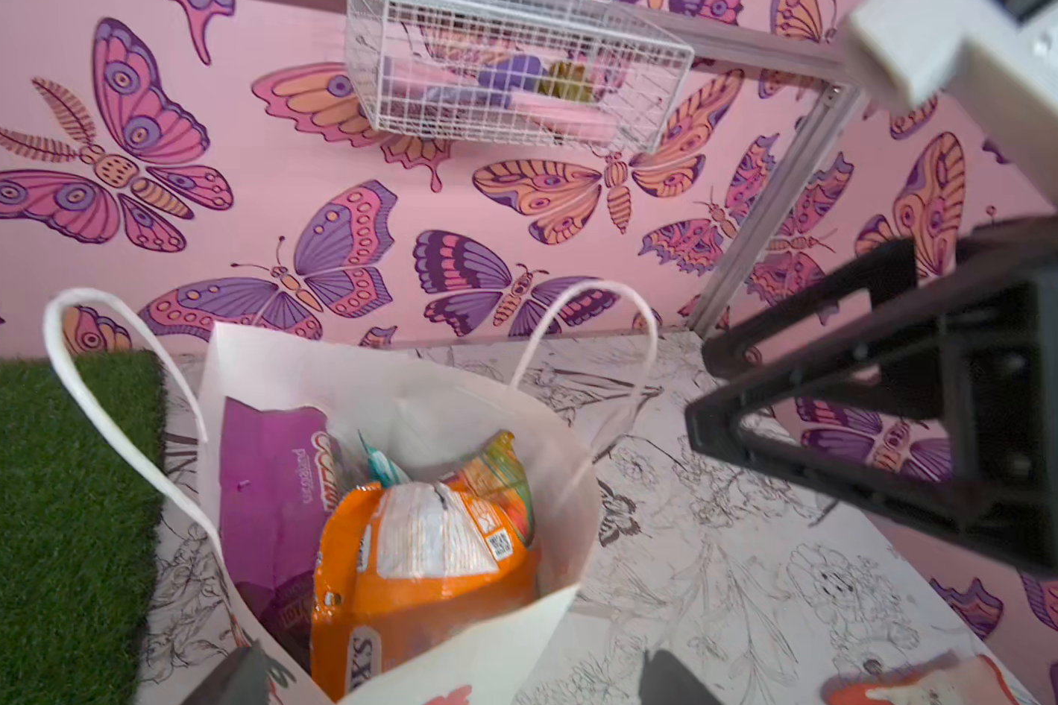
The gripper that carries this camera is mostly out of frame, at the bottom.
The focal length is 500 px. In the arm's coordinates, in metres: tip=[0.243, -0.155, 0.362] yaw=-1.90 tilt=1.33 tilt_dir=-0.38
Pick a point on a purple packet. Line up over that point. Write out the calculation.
Purple packet: at (265, 498)
Where the gripper would land: below the image
Gap right in the image: about -0.078 m
Gap up in the image: about 0.134 m
Image right, in the arm's axes = (cos(yaw), sin(yaw)) = (cos(-1.90), sin(-1.90)) = (-0.323, -0.946)
Image up, in the arm's axes = (-sin(yaw), cos(yaw)) = (0.946, -0.323)
Move = gap right * image right + gap up * image up = -0.078 * (-0.323, -0.946) + 0.134 * (0.946, -0.323) = (0.152, 0.031) m
Goal = tip + move = (0.243, -0.155) + (0.152, 0.031) = (0.395, -0.124) m
Distance to move = sqrt(0.152^2 + 0.031^2) = 0.155 m
Already lined up (within 0.02 m)? 0.155 >= 0.02, so no
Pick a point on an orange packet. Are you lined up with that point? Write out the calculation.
Orange packet: at (429, 576)
Where the gripper would land: below the image
Gap right in the image: about 0.010 m
Gap up in the image: about 0.082 m
Image right, in the arm's axes = (cos(yaw), sin(yaw)) = (cos(-1.90), sin(-1.90)) = (-0.323, -0.946)
Image up, in the arm's axes = (-sin(yaw), cos(yaw)) = (0.946, -0.323)
Move = gap right * image right + gap up * image up = 0.010 * (-0.323, -0.946) + 0.082 * (0.946, -0.323) = (0.074, -0.036) m
Goal = tip + move = (0.243, -0.155) + (0.074, -0.036) = (0.317, -0.191) m
Distance to move = sqrt(0.074^2 + (-0.036)^2) = 0.082 m
Lined up (within 0.02 m)? 0.082 >= 0.02, so no
